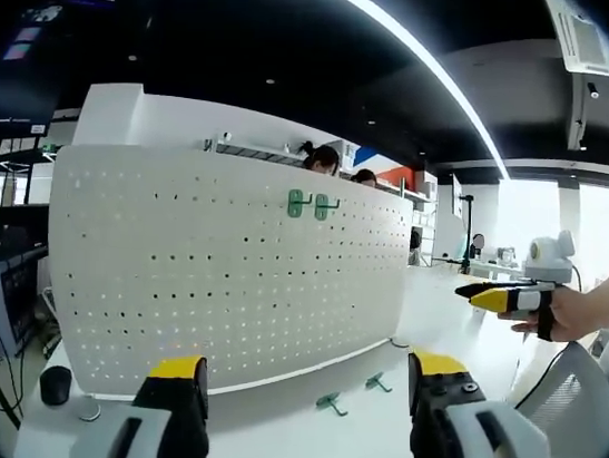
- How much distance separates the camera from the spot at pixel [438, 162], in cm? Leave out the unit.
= 424.3
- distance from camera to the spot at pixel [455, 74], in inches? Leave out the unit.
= 77.2
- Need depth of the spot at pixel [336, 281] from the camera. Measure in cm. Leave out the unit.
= 42.5
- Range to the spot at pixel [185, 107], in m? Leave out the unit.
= 2.360
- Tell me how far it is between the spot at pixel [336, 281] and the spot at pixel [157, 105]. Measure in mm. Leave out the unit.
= 3013
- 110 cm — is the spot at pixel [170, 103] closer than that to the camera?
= no
